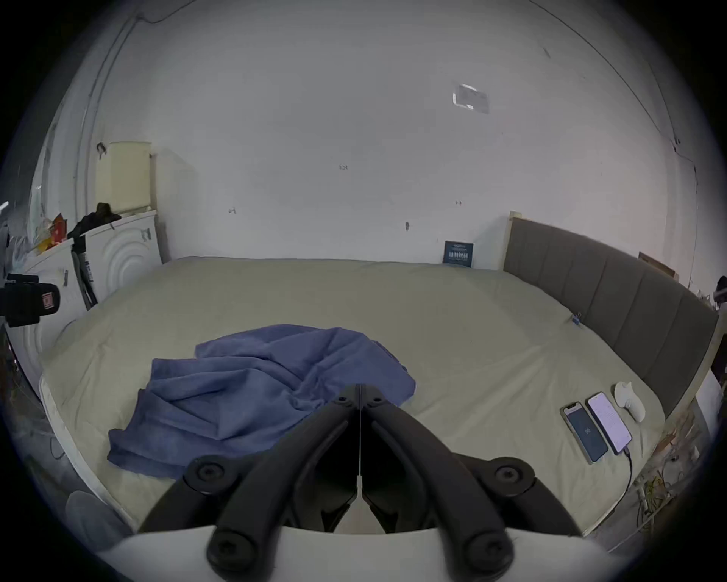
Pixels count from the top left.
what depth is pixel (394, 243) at Approx. 110.3 cm.
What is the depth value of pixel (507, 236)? Approx. 100.8 cm.
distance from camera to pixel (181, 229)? Approx. 104.7 cm.
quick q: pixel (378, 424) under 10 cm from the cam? Yes.
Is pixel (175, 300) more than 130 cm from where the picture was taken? No.
